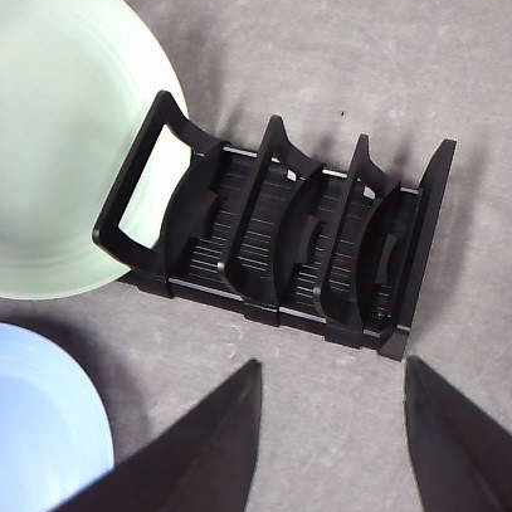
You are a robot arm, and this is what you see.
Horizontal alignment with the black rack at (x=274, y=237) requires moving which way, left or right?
Left
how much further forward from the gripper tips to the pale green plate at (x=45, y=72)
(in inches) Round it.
10 in
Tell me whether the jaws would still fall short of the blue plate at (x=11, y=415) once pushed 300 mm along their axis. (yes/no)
No
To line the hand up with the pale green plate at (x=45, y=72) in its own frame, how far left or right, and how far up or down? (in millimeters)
Left 178 mm / up 42 mm
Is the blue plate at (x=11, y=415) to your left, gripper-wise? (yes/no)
Yes
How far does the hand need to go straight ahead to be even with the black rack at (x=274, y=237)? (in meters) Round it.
0.23 m
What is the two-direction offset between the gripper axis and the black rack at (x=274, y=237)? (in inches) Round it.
Left 1 in / down 2 in
